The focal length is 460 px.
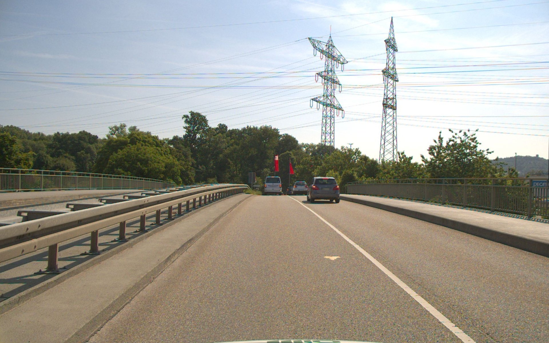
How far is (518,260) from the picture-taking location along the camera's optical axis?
834 cm

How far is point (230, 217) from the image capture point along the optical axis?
15.5 m

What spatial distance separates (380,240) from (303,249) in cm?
228

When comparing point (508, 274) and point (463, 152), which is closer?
point (508, 274)

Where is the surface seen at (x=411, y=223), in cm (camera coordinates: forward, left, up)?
(1468, -422, -166)

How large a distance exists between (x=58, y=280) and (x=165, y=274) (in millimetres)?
1698

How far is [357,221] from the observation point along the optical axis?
15104mm

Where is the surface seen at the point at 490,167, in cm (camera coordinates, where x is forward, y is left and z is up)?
(4162, -1908, 12)

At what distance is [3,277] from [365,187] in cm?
3738

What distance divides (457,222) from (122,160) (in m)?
52.9

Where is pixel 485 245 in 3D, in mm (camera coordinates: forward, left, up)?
(9988, -4465, -1586)

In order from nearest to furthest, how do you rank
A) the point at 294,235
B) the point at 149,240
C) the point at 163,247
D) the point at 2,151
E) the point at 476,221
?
the point at 163,247 → the point at 149,240 → the point at 294,235 → the point at 476,221 → the point at 2,151

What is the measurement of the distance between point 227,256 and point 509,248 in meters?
5.89

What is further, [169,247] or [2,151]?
[2,151]

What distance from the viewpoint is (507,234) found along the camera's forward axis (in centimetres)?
1051

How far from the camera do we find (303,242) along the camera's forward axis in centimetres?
1008

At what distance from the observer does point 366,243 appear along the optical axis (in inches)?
397

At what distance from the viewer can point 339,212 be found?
1923cm

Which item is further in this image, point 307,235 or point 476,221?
point 476,221

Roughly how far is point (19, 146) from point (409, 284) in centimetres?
3352

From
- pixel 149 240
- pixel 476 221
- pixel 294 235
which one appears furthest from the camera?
pixel 476 221

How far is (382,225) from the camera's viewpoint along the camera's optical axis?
1392 centimetres

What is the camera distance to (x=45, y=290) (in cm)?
495
